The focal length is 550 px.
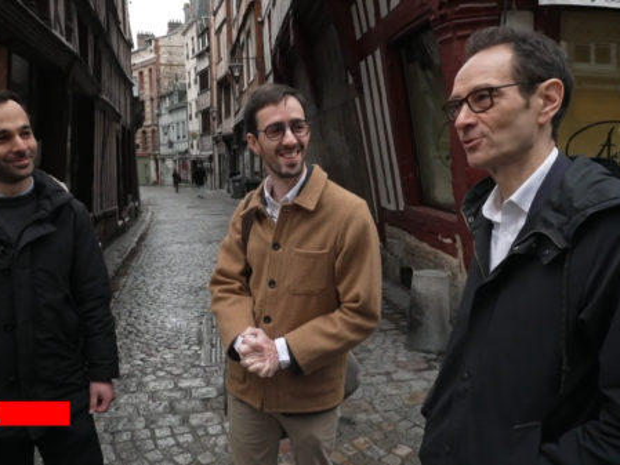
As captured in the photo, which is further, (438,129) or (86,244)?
(438,129)

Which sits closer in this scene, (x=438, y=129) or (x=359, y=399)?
(x=359, y=399)

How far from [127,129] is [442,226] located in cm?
1263

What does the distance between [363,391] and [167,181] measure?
57.8 m

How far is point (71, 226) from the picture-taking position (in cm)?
212

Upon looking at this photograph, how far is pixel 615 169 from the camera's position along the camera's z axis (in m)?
1.22

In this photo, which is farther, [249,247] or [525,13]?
[525,13]

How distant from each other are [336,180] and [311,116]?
78.2 inches

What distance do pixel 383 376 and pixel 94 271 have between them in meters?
2.83

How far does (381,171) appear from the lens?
772 cm

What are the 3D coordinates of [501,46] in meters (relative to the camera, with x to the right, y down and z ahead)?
(0.46, -0.45, 1.34)

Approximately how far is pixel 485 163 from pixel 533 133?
0.42ft

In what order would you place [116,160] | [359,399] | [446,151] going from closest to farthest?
[359,399] < [446,151] < [116,160]

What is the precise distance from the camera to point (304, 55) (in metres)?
10.9

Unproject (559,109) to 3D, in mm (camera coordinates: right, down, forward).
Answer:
(597, -294, 1344)

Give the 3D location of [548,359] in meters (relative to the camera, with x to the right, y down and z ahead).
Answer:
(0.51, 0.27, 1.20)

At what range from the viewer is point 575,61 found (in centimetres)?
522

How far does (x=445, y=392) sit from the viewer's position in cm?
151

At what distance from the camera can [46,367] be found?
202 cm

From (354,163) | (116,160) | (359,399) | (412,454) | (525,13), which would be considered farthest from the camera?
(116,160)

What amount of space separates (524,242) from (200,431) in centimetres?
285

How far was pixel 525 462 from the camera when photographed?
121 centimetres

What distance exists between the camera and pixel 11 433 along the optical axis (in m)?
1.98
